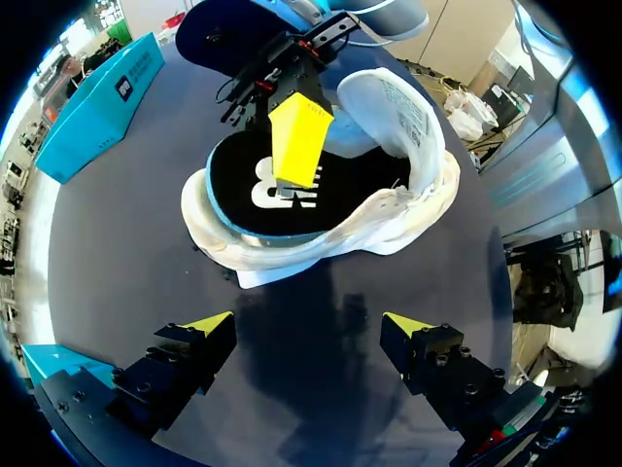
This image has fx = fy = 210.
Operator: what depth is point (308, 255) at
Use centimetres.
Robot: 12.8 cm.
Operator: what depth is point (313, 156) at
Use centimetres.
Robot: 8.9 cm.
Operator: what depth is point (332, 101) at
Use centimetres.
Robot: 27.1 cm.
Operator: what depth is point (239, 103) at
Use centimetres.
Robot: 12.6 cm.
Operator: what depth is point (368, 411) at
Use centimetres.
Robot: 16.8 cm.
